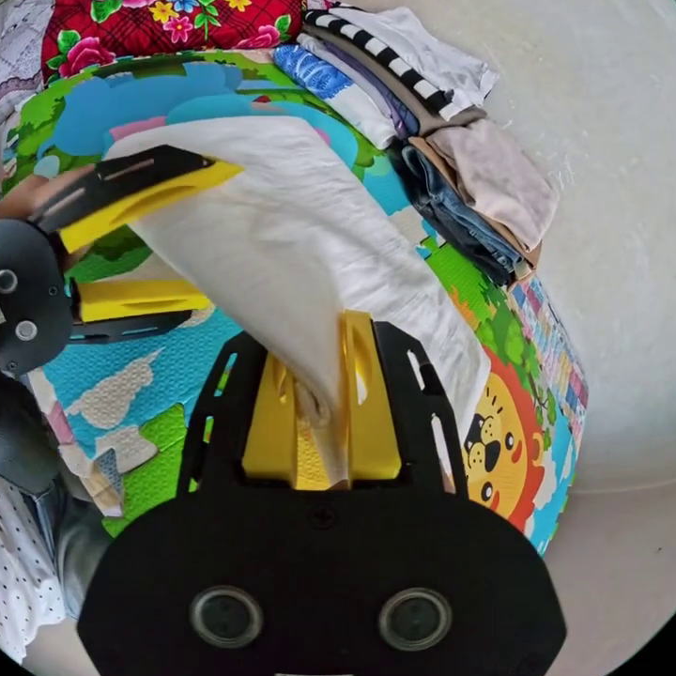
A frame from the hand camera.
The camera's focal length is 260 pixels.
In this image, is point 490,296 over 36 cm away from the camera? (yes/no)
Yes.
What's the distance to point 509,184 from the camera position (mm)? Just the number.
526
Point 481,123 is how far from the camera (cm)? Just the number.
59
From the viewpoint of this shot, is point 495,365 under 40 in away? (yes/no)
Yes.
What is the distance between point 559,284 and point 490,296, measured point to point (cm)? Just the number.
57
